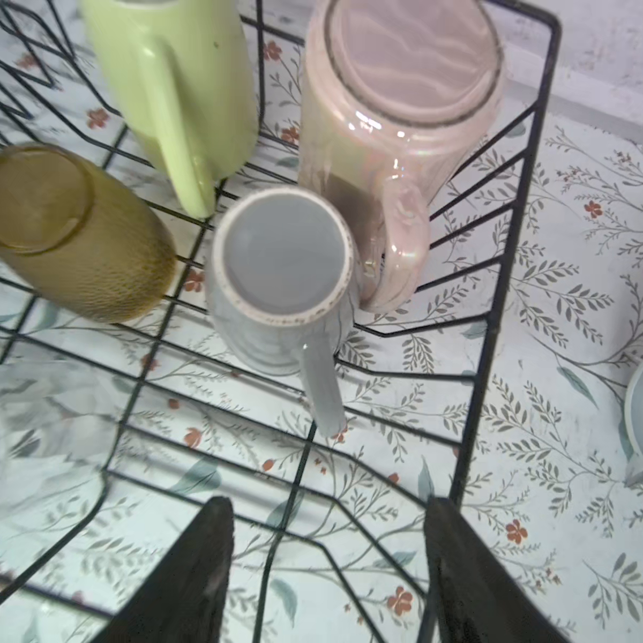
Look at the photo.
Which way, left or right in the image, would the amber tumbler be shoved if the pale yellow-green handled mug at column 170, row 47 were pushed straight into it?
Left.

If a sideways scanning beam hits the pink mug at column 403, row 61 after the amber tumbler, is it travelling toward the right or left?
Right.

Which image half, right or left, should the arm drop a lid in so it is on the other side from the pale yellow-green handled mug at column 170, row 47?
Right.

